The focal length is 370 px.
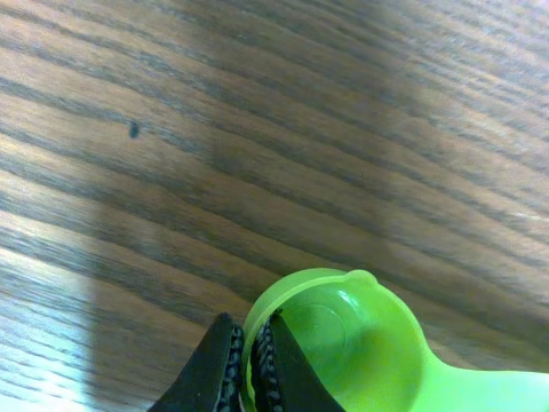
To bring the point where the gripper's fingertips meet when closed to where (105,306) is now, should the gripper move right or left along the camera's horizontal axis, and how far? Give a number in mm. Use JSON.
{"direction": "left", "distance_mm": 41}

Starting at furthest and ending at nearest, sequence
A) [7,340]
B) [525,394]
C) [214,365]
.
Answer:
[525,394], [7,340], [214,365]

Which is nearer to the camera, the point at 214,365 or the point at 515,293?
the point at 214,365

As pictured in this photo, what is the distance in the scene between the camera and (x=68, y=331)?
100mm

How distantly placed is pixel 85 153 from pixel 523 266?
0.464ft

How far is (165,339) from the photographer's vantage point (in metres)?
0.10

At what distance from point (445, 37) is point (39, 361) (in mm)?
157

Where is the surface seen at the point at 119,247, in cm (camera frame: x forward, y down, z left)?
(10.3, 1.2, 4.4)

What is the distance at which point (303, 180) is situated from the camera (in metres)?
0.11

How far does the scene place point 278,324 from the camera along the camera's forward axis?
0.09 m

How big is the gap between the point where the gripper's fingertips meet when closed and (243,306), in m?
0.01

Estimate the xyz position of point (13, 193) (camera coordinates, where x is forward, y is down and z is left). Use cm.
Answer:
(9.8, -0.3, 7.2)

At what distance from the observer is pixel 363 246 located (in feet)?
0.38

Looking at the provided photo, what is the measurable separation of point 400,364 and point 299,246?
0.04 metres

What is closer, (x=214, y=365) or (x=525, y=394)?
(x=214, y=365)

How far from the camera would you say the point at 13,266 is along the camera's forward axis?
98 millimetres

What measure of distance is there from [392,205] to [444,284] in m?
0.03

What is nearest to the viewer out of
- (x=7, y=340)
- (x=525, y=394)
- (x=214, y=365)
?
(x=214, y=365)

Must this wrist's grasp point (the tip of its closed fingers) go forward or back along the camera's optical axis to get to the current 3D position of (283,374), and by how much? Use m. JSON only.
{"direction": "back", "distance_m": 0.029}

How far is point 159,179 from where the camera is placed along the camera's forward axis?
0.10 m

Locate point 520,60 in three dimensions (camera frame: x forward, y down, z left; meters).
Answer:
(0.127, -0.048, -0.081)

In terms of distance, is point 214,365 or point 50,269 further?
point 50,269

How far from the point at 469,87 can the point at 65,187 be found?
12.8cm

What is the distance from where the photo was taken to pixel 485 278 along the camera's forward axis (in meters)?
0.12

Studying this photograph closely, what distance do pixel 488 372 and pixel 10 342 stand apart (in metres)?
0.14

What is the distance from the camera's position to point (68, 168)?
101 mm

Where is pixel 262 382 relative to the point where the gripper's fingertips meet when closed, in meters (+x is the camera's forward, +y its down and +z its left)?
(-0.019, 0.002, -0.004)
